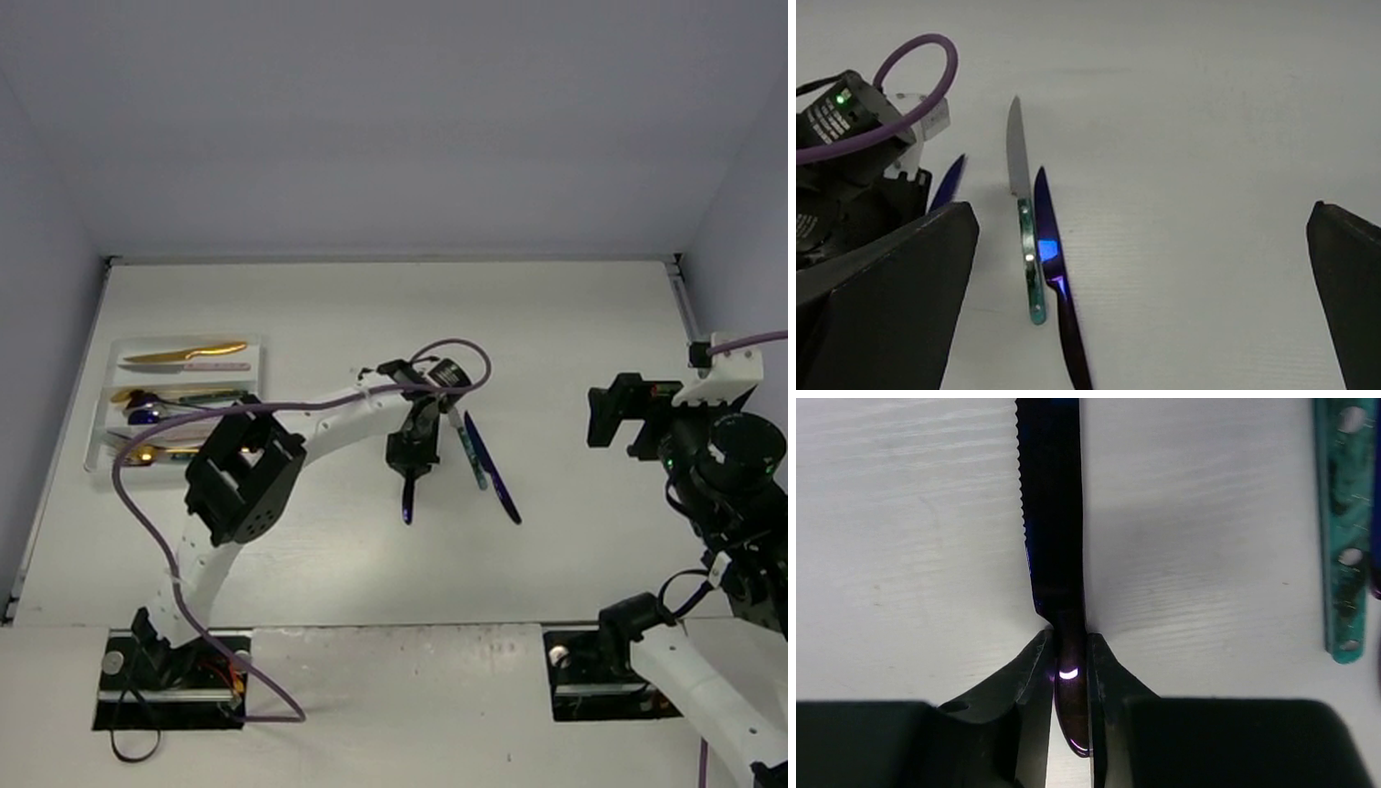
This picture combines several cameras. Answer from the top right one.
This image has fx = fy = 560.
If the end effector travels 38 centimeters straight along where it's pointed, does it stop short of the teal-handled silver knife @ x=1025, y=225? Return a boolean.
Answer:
False
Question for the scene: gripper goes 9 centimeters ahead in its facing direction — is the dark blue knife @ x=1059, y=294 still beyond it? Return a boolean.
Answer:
True
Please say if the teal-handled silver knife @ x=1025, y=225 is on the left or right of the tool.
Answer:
Left.
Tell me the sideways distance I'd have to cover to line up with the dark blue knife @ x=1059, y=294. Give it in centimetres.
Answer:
Left: 6.7 centimeters.
